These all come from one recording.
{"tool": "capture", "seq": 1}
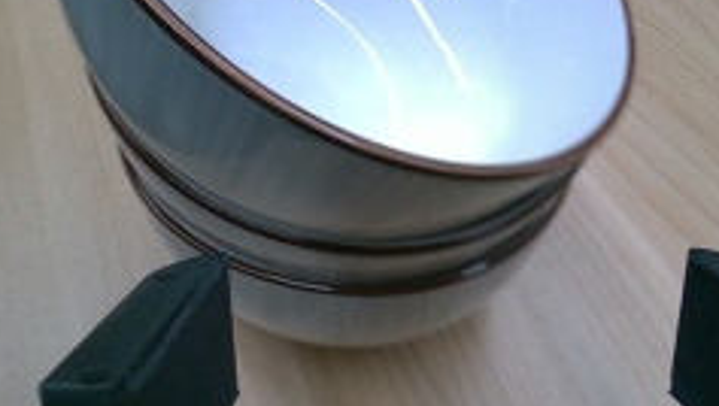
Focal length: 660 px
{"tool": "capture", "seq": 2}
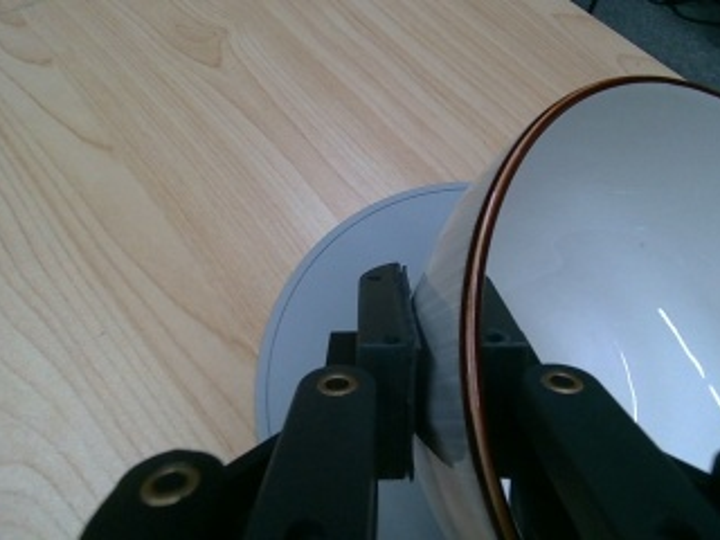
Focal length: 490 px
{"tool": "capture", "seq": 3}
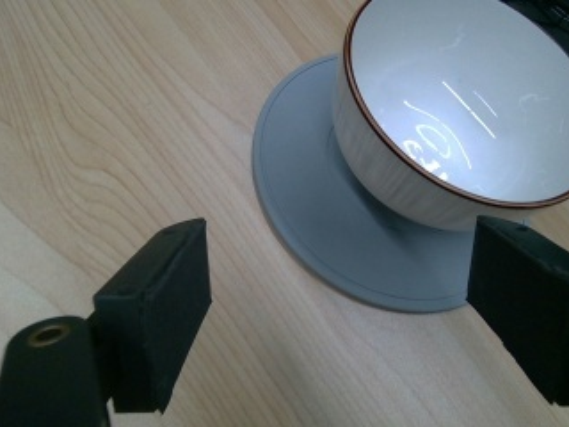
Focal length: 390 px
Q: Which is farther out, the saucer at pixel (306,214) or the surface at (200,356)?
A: Given the saucer at pixel (306,214) and the surface at (200,356), the farther one from the lens is the saucer at pixel (306,214).
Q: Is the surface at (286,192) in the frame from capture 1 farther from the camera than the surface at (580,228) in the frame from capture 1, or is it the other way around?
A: Comparing the surface at (286,192) in the frame from capture 1 with the surface at (580,228) in the frame from capture 1, the object at greater depth is the surface at (580,228) in the frame from capture 1.
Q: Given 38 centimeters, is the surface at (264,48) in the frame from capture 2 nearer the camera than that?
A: yes
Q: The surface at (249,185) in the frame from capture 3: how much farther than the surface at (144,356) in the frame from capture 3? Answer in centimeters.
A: The surface at (249,185) in the frame from capture 3 sits deeper in the scene than the surface at (144,356) in the frame from capture 3, by 12.7 centimeters.
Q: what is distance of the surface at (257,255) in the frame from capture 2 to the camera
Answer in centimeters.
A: Relative to the camera, the surface at (257,255) in the frame from capture 2 sits at a depth of 18.8 centimeters.
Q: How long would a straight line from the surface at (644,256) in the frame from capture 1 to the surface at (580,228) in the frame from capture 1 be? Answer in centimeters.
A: Going straight from the surface at (644,256) in the frame from capture 1 to the surface at (580,228) in the frame from capture 1 covers 2.3 centimeters.
